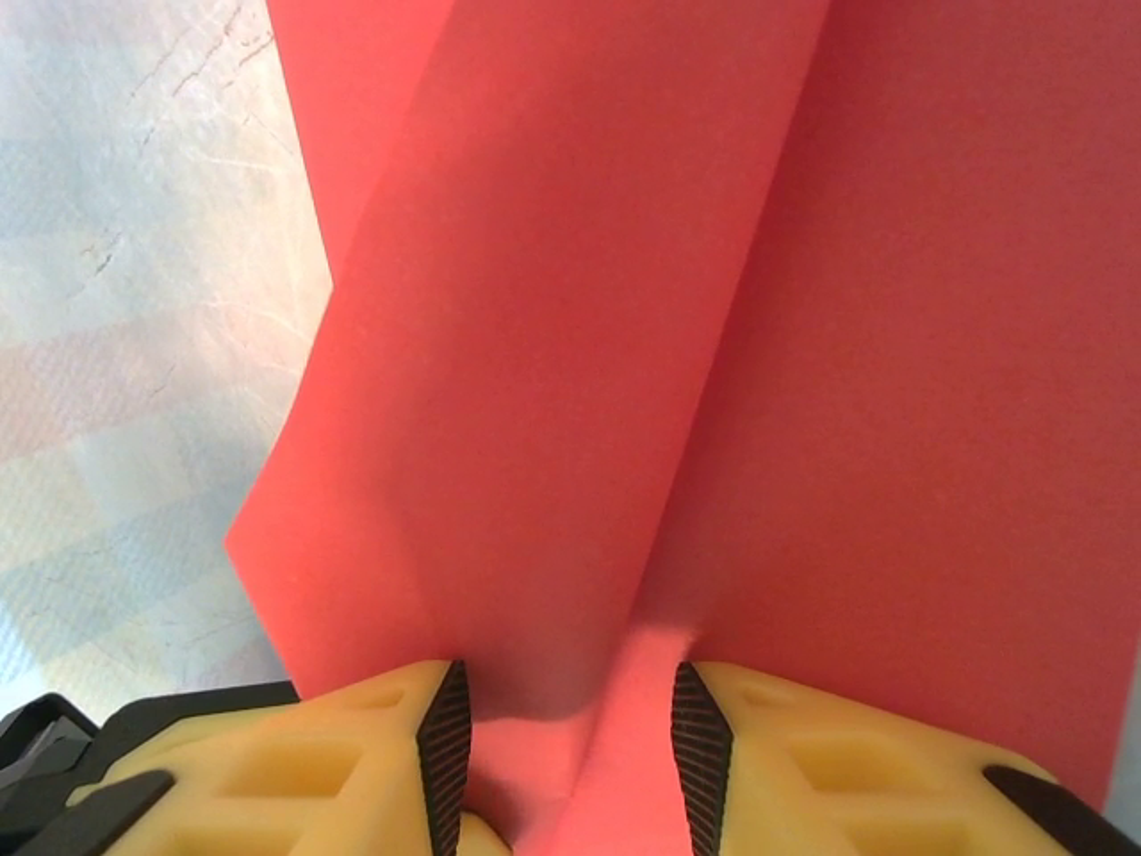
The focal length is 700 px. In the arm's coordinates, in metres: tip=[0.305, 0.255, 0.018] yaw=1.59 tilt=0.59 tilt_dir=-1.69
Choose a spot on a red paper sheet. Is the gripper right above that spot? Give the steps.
Red paper sheet: pixel (548, 473)
Going straight down, the gripper lands at: (573, 694)
Error right in the picture ≈ -0.001 m
Error up in the picture ≈ 0.033 m
Picture right, in the arm's axes = (cos(yaw), sin(yaw)) = (cos(1.59), sin(1.59)) = (-0.019, 1.000)
Picture up, in the arm's axes = (-sin(yaw), cos(yaw)) = (-1.000, -0.019)
Move = error right * picture right + error up * picture up = -0.001 * (-0.019, 1.000) + 0.033 * (-1.000, -0.019) = (-0.033, -0.002) m
New position = tip + move = (0.305, 0.255) + (-0.033, -0.002) = (0.272, 0.253) m
Length of the move = sqrt((-0.033)^2 + (-0.002)^2) = 0.033 m
Lined up (within 0.02 m)? 0.033 >= 0.02, so no
